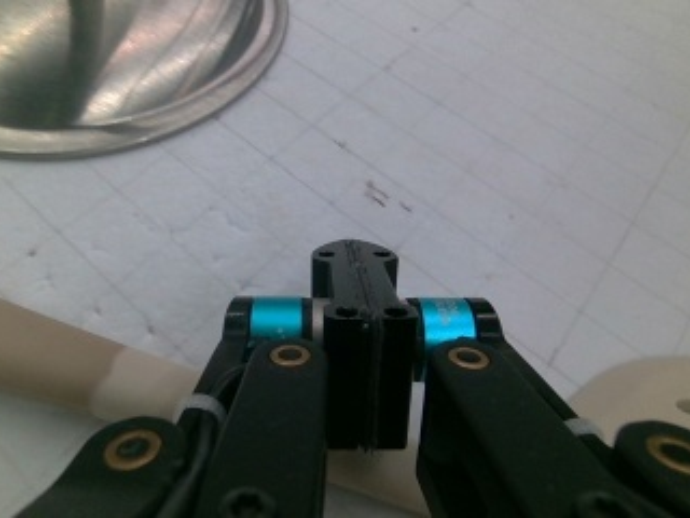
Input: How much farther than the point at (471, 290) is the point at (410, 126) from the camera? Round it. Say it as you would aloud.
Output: Three centimetres
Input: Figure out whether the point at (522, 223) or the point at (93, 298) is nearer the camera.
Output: The point at (93, 298)
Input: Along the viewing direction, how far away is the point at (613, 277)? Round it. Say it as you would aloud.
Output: Fourteen centimetres
